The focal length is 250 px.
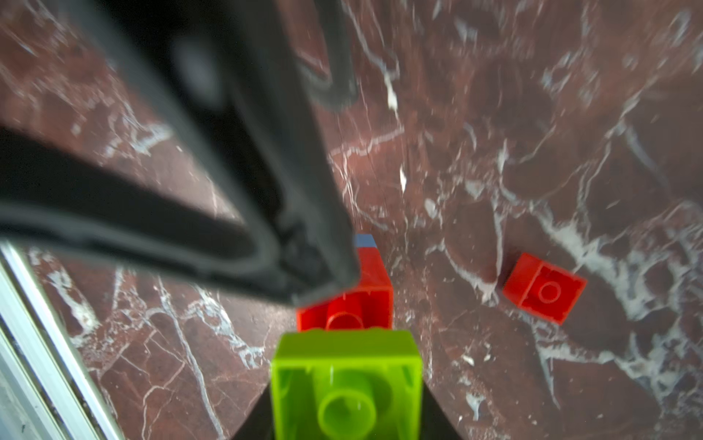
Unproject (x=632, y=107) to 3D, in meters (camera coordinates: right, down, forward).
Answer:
(0.185, -0.065, 0.159)

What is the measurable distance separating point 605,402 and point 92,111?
0.44m

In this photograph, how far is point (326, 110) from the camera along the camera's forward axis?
16.6 centimetres

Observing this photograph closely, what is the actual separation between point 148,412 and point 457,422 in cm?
26.7

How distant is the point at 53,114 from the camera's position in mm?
174

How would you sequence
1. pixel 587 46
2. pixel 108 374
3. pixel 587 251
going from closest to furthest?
1. pixel 587 46
2. pixel 587 251
3. pixel 108 374

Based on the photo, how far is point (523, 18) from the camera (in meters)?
0.15

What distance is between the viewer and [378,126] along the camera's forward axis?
167 millimetres

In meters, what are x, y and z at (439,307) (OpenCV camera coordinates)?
(0.072, 0.066, 0.189)

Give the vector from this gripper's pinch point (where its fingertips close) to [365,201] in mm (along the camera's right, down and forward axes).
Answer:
(13, -60, 81)

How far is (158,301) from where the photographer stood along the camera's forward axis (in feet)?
0.65

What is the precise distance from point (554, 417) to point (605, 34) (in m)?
0.26

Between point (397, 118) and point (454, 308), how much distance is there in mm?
137

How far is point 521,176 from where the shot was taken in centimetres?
16.9

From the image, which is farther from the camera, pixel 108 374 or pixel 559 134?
pixel 108 374

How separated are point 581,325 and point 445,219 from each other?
132 mm

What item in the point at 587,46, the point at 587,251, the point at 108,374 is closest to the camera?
the point at 587,46

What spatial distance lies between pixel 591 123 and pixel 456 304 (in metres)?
0.14

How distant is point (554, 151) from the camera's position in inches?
6.52

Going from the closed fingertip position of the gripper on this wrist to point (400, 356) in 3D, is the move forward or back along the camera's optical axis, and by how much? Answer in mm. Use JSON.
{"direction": "back", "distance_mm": 37}

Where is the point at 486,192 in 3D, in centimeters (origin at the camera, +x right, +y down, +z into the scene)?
(9.8, -1.5, 17.2)

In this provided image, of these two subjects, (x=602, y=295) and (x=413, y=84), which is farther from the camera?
(x=602, y=295)

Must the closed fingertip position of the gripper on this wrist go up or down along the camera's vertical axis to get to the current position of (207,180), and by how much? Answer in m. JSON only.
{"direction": "up", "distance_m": 0.074}

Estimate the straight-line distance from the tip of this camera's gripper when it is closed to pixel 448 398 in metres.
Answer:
0.16

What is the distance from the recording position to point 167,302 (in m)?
0.20

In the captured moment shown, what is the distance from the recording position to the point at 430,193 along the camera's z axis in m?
0.17

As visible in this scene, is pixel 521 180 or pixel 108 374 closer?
pixel 521 180
